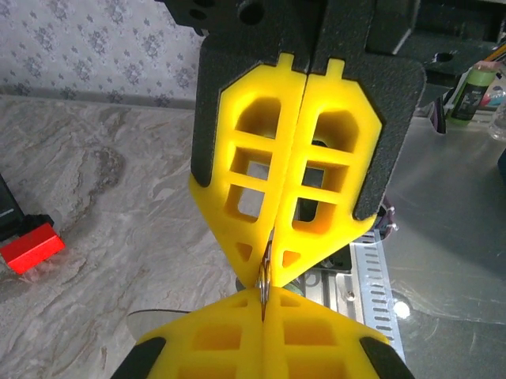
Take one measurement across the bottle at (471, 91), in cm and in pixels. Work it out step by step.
True span: about 4.9 cm
Endpoints: (461, 86), (482, 98)
Span in the image = sqrt((482 - 461)^2 + (98 - 86)^2) = 24 px
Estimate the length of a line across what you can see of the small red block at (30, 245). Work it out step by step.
True span: about 3.9 cm
Endpoints: (24, 235), (40, 261)
Span in the image = sqrt((40 - 24)^2 + (261 - 235)^2) = 31 px
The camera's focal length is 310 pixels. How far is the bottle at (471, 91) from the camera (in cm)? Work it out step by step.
Distance = focal length * true span / span in the image = 310 * 4.9 / 24 = 63.3 cm
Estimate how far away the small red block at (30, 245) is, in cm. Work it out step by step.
Distance = focal length * true span / span in the image = 310 * 3.9 / 31 = 39.0 cm
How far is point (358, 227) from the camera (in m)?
0.082
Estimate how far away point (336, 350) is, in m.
0.060
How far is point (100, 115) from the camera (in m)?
0.627
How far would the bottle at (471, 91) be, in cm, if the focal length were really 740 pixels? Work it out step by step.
Distance = focal length * true span / span in the image = 740 * 4.9 / 24 = 151.1 cm
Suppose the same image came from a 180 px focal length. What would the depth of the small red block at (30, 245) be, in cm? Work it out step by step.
Distance = focal length * true span / span in the image = 180 * 3.9 / 31 = 22.6 cm
